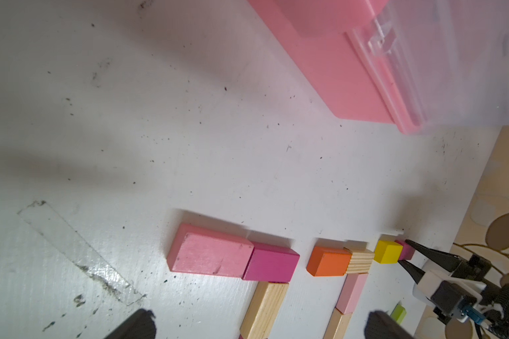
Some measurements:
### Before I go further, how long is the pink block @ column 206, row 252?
close to 2.4 in

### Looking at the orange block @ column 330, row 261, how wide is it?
About 1.3 in.

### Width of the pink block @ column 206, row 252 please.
1.2 in wide.

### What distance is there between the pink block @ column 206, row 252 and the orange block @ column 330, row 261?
approx 6.1 in

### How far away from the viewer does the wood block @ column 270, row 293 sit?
Its depth is about 8.4 in.

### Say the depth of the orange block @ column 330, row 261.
Roughly 10.1 in.

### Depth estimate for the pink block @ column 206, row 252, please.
It's about 6.3 in away.

